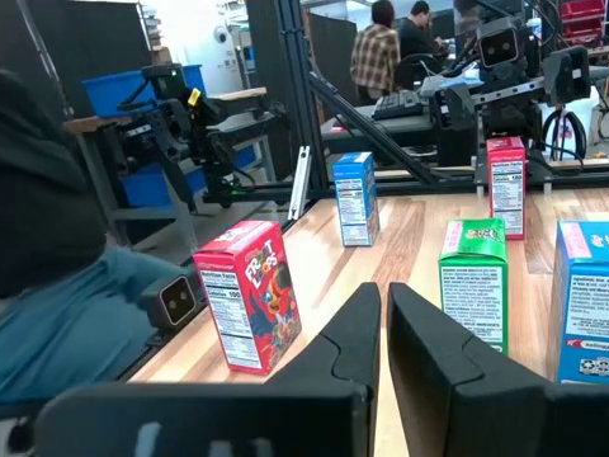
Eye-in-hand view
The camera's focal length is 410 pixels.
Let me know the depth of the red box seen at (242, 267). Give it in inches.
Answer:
It's roughly 13.0 in from the lens.
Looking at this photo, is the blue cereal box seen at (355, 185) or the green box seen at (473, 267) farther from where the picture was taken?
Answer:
That's the blue cereal box.
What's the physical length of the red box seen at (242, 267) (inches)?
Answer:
Somewhere around 5.0 in.
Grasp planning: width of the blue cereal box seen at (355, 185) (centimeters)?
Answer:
The blue cereal box seen at (355, 185): about 5.4 cm.
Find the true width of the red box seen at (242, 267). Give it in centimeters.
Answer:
About 7.6 cm across.
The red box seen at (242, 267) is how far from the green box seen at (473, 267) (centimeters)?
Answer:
The distance is about 17.8 cm.
